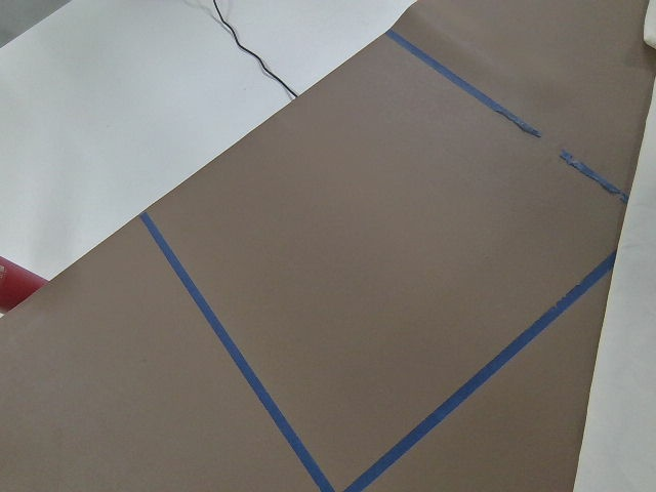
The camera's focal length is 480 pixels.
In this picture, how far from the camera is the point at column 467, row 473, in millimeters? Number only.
402
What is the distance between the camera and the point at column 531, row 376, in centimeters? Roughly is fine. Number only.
42
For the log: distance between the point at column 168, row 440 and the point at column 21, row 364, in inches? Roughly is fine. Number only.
8
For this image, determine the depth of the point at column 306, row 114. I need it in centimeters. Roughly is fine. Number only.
60
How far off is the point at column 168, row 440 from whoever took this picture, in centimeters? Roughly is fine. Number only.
46
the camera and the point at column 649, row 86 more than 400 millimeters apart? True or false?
True.
